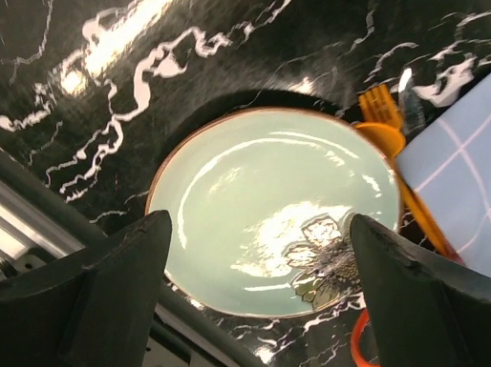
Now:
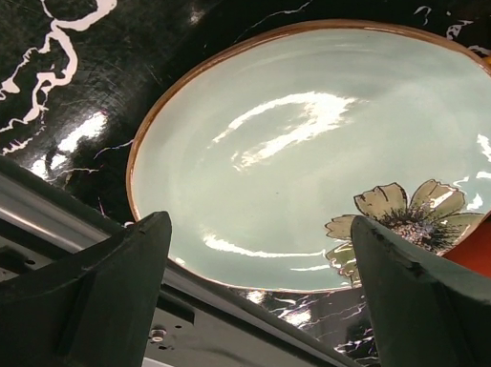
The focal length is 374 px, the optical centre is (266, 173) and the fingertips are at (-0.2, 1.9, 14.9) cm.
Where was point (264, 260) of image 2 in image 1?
[242, 288]
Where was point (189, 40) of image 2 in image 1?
[187, 123]
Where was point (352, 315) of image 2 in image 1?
[328, 359]
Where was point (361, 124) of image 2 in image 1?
[296, 171]
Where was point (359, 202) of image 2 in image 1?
[306, 233]
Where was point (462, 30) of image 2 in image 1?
[345, 113]
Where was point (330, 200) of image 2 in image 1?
[286, 232]
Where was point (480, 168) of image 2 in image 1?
[377, 201]
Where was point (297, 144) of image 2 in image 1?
[256, 187]
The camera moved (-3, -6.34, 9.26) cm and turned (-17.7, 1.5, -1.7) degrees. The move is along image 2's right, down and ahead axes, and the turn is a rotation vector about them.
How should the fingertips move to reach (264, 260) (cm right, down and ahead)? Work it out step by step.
Match in image 1: (242, 288)
Lens distortion: small
Corrected for the turn = (242, 288) rotated by (17.7, -1.5, 1.7) degrees = (232, 168)
Disparity in y = 168 − 260 = -92 px
Pixels from centre = 168 − 173 = -5 px
Depth = (focal length × move down − pixels from centre × move ahead) / disparity = (374 × (-6.34) − (-5) × 9.26) / (-92) = (-2371.16 − (-46.3)) / (-92) = -2324.86 / (-92) = 25.3 cm
Right of the camera = (x − centre x) × depth / focal length = (264 − 266) × 25.3 / 374 = -0.1 cm
Down from the camera = (y − centre y) × depth / focal length = (260 − 173) × 25.3 / 374 = 5.9 cm
Offset = (right, down, depth) − fingertips = (-0.1, 5.9, 25.3) − (-0.2, 1.9, 14.9) = (0.1, 4.0, 10.4) cm
If I closed now, would that point be between the fingertips? no
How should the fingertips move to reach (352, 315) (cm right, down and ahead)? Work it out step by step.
Match in image 1: (328, 359)
Lens distortion: small
Corrected for the turn = (328, 359) rotated by (17.7, -1.5, 1.7) degrees = (309, 232)
Disparity in y = 232 − 315 = -83 px
Pixels from centre = 232 − 173 = 59 px
Depth = (focal length × move down − pixels from centre × move ahead) / disparity = (374 × (-6.34) − 59 × 9.26) / (-83) = (-2371.16 − 546.34) / (-83) = -2917.5 / (-83) = 35.2 cm
Right of the camera ≈ 8.2 cm
Down from the camera ≈ 13.5 cm
Offset = (right, down, depth) − fingertips = (8.2, 13.5, 35.2) − (-0.2, 1.9, 14.9) = (8.4, 11.6, 20.3) cm
If I closed now, would that point be between the fingertips? no
